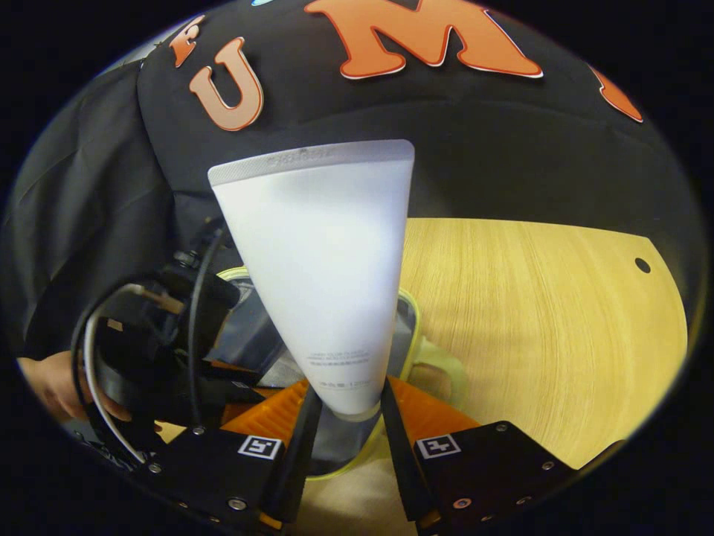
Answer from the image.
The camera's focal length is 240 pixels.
The distance from the camera to the wooden table at pixel [538, 320] is 264 mm.
The distance from the camera to the suitcase handle at pixel [445, 368] is 228 mm.
The distance from the camera to the point at [274, 439] is 63 mm.
The distance from the camera to the point at [262, 165] is 49 mm.
The distance from the camera to the white tube at pixel [322, 253] is 60 mm.
The distance from the camera to the point at [158, 222] is 511 mm.
The range from the camera to the point at [480, 156] is 360 mm.
The depth of the point at [480, 164] is 374 mm.
